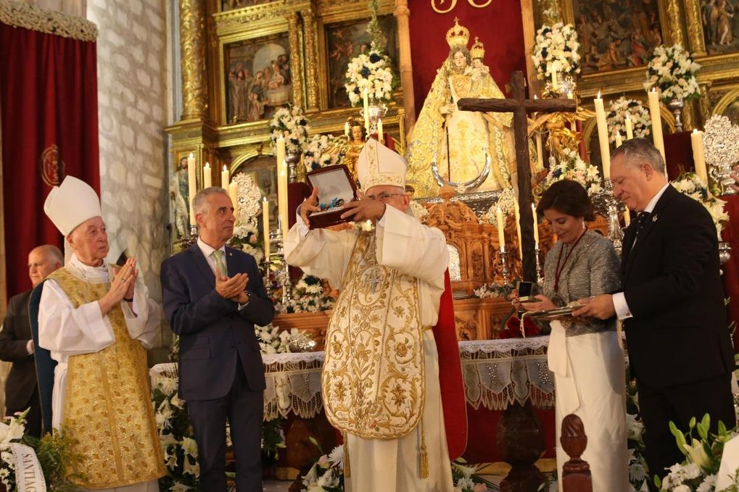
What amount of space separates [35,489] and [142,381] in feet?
2.70

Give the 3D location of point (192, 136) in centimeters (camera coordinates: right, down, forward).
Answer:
(-230, -142, 993)

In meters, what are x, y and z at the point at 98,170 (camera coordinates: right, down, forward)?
(-2.92, -0.81, 8.28)

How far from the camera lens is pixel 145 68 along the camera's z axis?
10106mm

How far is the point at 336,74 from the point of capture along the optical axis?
10.0 meters

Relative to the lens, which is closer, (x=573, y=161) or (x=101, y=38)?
(x=573, y=161)

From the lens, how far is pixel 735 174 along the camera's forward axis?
2887 mm

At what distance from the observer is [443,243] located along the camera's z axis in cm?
327

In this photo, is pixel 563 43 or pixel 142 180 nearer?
pixel 563 43

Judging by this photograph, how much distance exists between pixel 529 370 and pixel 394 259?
50.7 inches

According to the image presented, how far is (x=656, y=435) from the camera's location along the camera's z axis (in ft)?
9.36

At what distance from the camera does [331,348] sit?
3.34 metres

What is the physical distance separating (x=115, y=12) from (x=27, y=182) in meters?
3.29

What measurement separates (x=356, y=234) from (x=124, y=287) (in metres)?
1.07

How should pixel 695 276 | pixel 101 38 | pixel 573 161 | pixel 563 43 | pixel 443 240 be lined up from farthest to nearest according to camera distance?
pixel 101 38
pixel 563 43
pixel 573 161
pixel 443 240
pixel 695 276

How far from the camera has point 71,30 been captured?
7.99 m

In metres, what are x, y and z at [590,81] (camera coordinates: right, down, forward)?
(2.67, -1.99, 9.05)

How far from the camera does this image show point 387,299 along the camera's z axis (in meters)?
3.27

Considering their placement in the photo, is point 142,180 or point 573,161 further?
point 142,180

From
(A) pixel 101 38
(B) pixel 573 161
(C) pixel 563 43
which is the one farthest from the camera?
(A) pixel 101 38

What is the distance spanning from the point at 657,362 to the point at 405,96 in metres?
5.57

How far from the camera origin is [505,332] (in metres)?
4.54

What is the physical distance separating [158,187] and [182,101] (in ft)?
4.38
